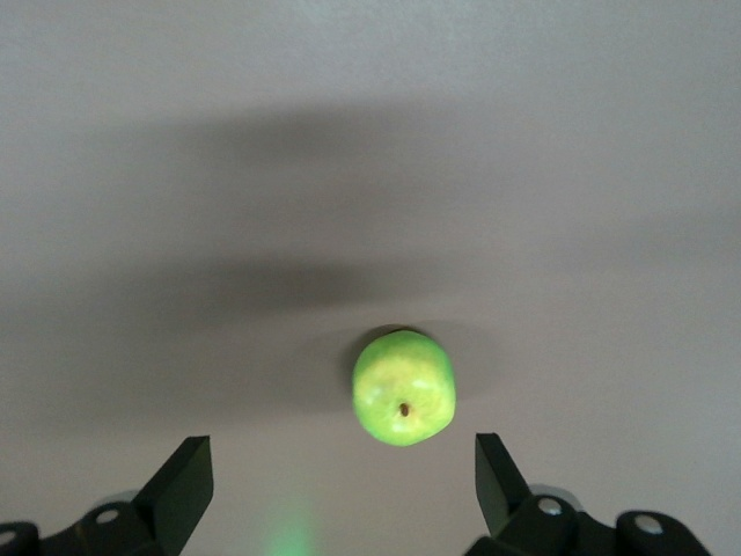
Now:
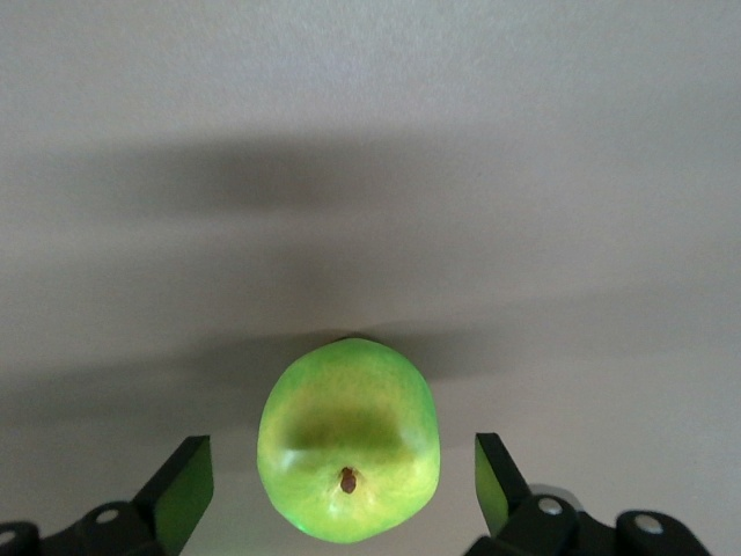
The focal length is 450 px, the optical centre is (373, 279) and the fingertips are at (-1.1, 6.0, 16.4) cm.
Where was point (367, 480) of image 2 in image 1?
[415, 409]
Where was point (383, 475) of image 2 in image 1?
[424, 407]
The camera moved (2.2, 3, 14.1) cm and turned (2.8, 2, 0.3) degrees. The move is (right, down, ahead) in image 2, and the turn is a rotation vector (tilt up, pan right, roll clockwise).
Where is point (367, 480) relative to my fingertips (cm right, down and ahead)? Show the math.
Match in image 1: (415, 409)
Lens distortion: small
Without the rotation = (415, 409) rotated by (-2.8, -2, -0.3) degrees = (400, 433)
Disparity in y = 433 - 480 = -47 px
Pixels from centre = 433 - 279 = 154 px
Depth = (focal length * move down - pixels from centre * move ahead) / disparity = (450 * 3 - 154 * 14.1) / (-47) = (1350 - 2171.4) / (-47) = -821.4 / (-47) = 17.5 cm
Right of the camera = (x - centre x) * depth / focal length = (367 - 373) * 17.5 / 450 = -0.2 cm
Down from the camera = (y - centre y) * depth / focal length = (480 - 279) * 17.5 / 450 = 7.8 cm
From the fingertips = (right, down, depth) - fingertips = (-0.2, 7.8, 17.5) - (-1.1, 6.0, 16.4) = (0.9, 1.8, 1.1) cm
Between the fingers? no
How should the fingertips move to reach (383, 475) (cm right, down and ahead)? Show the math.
Match in image 1: (424, 407)
Lens distortion: small
Without the rotation = (424, 407) rotated by (-2.8, -2, -0.3) degrees = (410, 430)
Disparity in y = 430 - 475 = -45 px
Pixels from centre = 430 - 279 = 151 px
Depth = (focal length * move down - pixels from centre * move ahead) / disparity = (450 * 3 - 151 * 14.1) / (-45) = (1350 - 2129.1) / (-45) = -779.1 / (-45) = 17.3 cm
Right of the camera = (x - centre x) * depth / focal length = (383 - 373) * 17.3 / 450 = 0.4 cm
Down from the camera = (y - centre y) * depth / focal length = (475 - 279) * 17.3 / 450 = 7.5 cm
From the fingertips = (right, down, depth) - fingertips = (0.4, 7.5, 17.3) - (-1.1, 6.0, 16.4) = (1.5, 1.5, 0.9) cm
Between the fingers? maybe
